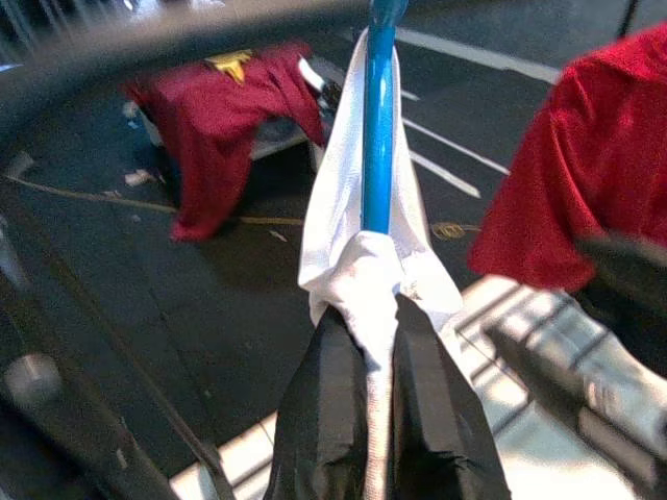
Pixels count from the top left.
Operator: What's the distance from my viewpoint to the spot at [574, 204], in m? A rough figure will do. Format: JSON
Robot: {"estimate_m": 0.52}
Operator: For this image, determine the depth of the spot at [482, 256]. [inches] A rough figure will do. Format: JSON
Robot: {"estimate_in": 25}
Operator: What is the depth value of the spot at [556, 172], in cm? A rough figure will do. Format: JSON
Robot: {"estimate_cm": 51}
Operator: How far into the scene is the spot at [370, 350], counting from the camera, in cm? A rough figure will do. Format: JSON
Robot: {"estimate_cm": 7}
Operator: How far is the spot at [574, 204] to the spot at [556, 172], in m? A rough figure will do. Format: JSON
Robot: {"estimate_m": 0.05}
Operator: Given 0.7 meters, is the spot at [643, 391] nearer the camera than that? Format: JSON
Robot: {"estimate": false}
